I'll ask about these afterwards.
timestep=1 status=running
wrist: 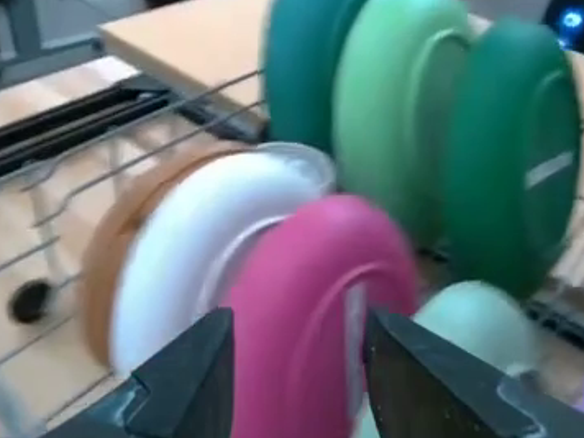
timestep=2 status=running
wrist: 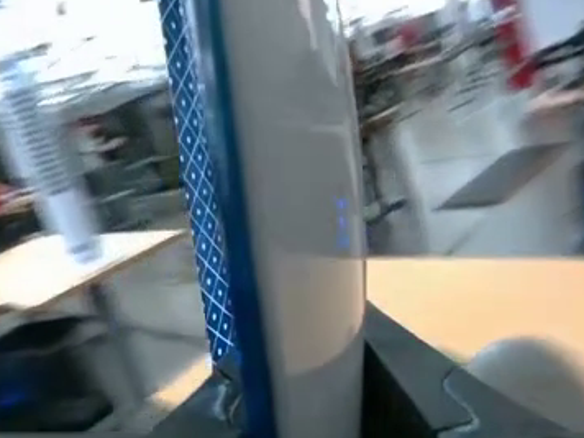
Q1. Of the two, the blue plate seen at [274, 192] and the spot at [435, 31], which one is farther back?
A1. The spot at [435, 31]

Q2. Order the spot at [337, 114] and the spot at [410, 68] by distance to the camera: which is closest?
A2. The spot at [337, 114]

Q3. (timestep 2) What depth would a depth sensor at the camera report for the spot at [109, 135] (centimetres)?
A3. Roughly 412.2 centimetres

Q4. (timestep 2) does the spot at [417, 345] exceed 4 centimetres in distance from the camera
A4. Yes

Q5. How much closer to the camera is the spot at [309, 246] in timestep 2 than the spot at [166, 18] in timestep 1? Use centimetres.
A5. 93.3 centimetres

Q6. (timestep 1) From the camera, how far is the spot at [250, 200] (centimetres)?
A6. Roughly 30.2 centimetres

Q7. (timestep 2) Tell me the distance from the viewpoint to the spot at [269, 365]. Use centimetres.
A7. Roughly 6.4 centimetres

